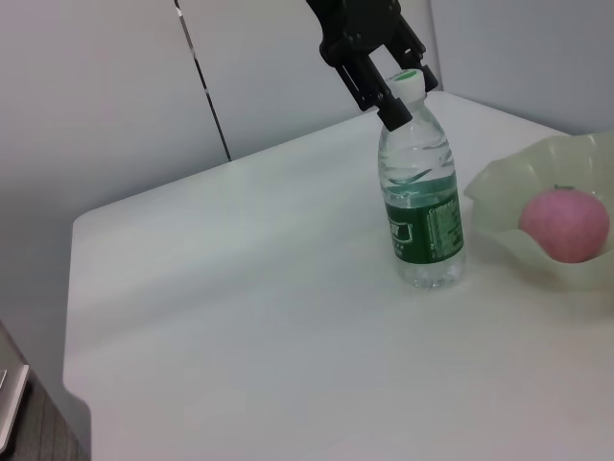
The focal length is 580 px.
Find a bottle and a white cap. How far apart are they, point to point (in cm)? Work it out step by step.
Bottle: at (414, 158), depth ≈ 44.1 cm
White cap: at (406, 85), depth ≈ 42.1 cm
Gap across the image ≈ 5.1 cm
Depth gap = 44.1 - 42.1 = 2.0 cm
Distance = √(gap across the image² + depth gap²) = √(5.1² + 2.0²) = 5.5 cm
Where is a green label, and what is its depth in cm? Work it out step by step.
Position in the image: (427, 232)
Opposite edges: (392, 236), (461, 224)
Size in the image = √((461 - 392)² + (236 - 224)²) = 70 px
True size ≈ 5.6 cm
Depth = focal length · true size / size in the image = 580 · 5.6 / 70 = 46.4 cm
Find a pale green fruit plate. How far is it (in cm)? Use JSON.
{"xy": [578, 162], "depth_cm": 54.8}
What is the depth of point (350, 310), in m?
0.496
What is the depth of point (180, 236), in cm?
69.9
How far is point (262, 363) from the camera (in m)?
0.464
